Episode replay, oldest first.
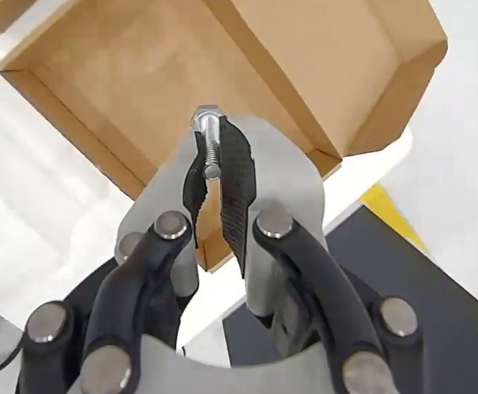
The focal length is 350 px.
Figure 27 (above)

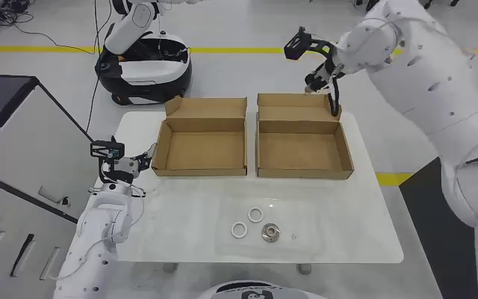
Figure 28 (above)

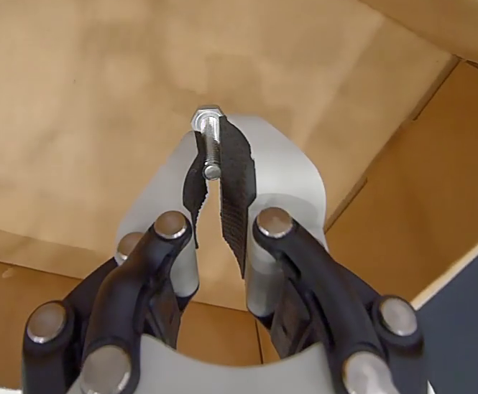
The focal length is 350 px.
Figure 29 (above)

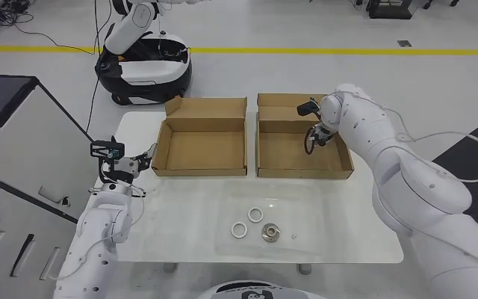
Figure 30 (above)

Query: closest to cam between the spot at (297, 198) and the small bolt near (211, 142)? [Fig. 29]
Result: The spot at (297, 198)
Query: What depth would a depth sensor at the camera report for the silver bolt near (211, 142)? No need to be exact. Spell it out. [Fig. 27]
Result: Thirteen centimetres
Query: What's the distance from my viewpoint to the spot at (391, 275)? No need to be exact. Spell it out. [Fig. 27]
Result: One hundred nine centimetres
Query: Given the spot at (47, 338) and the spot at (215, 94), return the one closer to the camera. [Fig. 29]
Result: The spot at (47, 338)
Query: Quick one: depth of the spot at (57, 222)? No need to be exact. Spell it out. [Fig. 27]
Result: Forty-four centimetres
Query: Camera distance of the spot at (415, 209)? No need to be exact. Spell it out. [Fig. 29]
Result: Fifteen centimetres
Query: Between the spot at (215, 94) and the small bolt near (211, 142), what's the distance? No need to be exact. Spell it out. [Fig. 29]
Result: Three centimetres
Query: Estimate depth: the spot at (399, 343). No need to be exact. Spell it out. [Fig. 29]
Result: Seven centimetres
